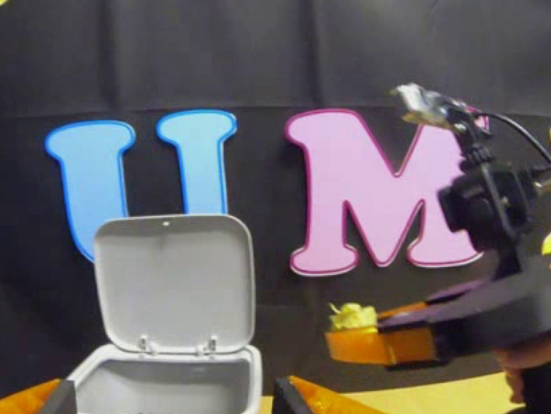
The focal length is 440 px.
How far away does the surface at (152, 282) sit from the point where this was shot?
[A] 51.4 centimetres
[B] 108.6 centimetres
A
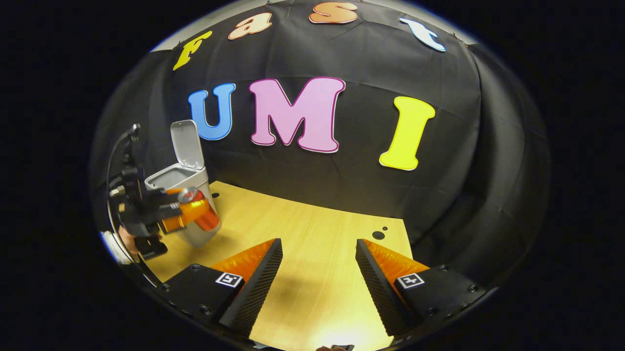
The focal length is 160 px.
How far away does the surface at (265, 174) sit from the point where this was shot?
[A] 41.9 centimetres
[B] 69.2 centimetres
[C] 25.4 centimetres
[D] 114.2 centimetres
B
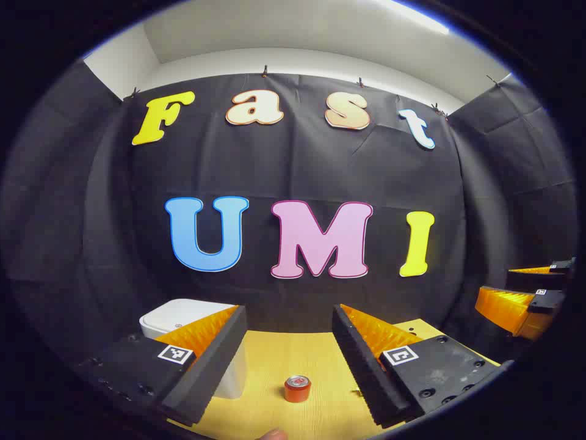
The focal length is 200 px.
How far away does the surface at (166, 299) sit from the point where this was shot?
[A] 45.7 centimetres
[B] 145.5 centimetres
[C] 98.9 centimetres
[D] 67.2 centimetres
D
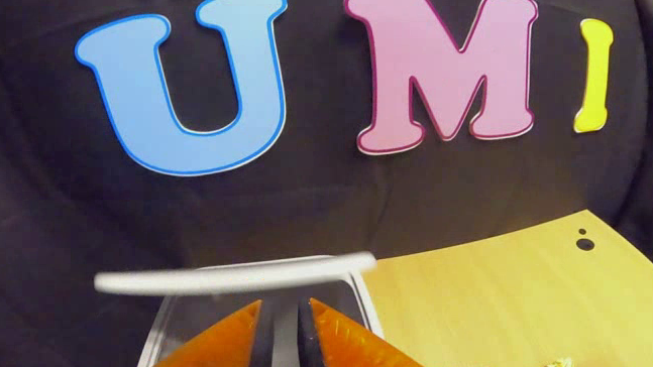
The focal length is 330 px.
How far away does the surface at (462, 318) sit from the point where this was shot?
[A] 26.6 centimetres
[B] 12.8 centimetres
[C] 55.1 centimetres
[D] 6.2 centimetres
C
